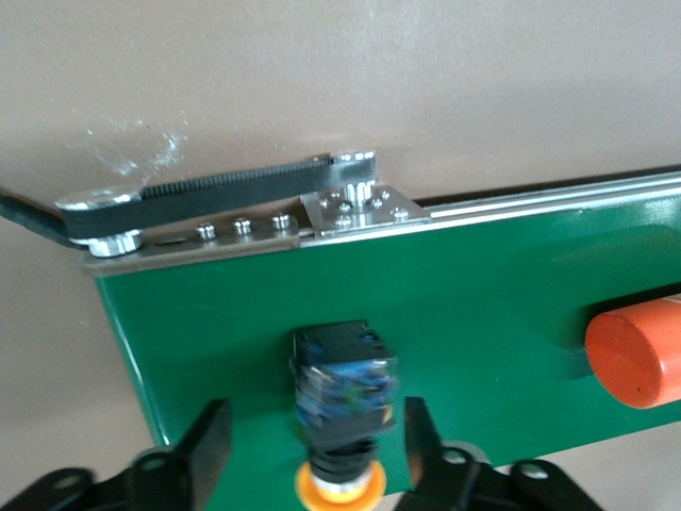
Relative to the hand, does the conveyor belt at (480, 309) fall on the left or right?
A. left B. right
B
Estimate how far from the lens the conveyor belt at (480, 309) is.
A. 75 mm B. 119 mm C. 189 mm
C
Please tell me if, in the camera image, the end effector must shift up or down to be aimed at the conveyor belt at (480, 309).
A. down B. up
B
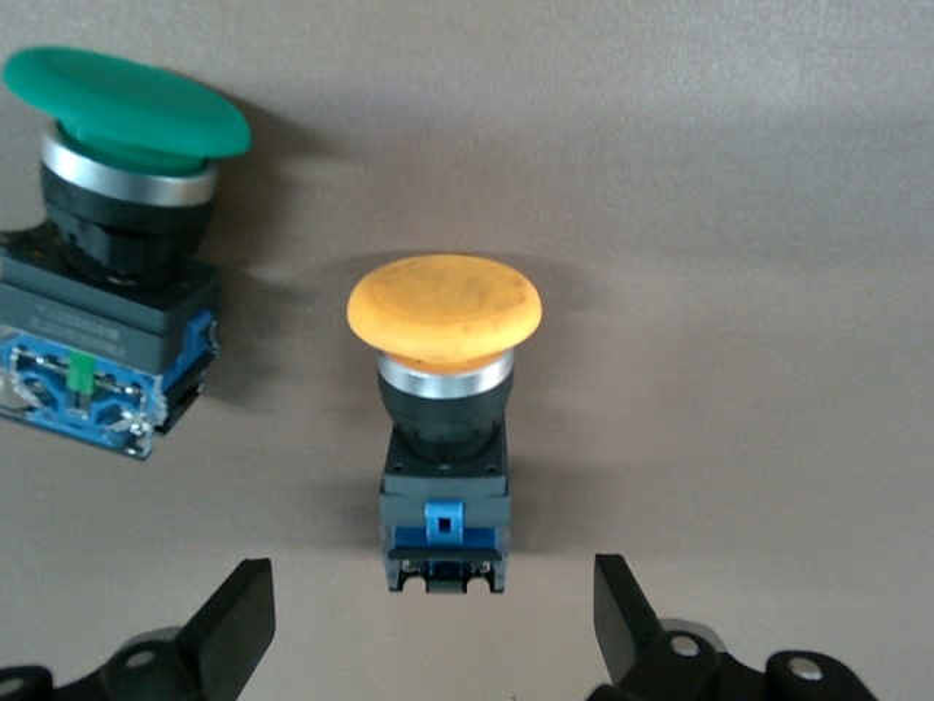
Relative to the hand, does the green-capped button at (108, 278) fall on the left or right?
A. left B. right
A
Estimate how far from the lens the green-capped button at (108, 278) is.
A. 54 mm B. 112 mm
B
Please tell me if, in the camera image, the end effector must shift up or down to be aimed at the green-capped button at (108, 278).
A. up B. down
A
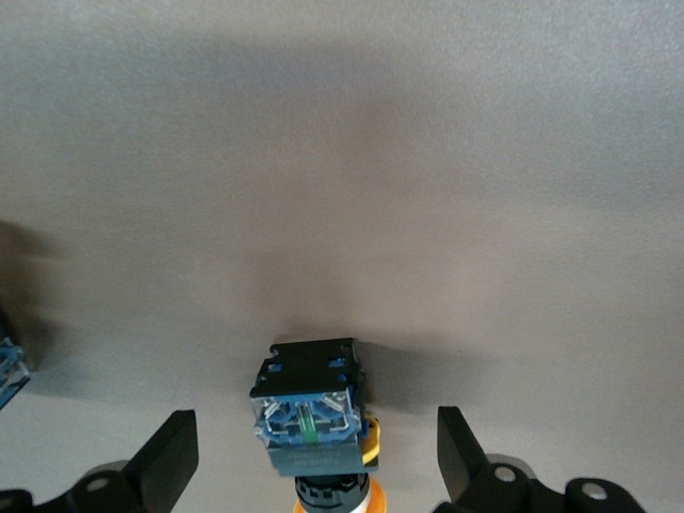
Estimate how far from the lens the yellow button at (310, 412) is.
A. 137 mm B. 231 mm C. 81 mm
A
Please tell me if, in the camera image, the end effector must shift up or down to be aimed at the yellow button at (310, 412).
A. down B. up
B
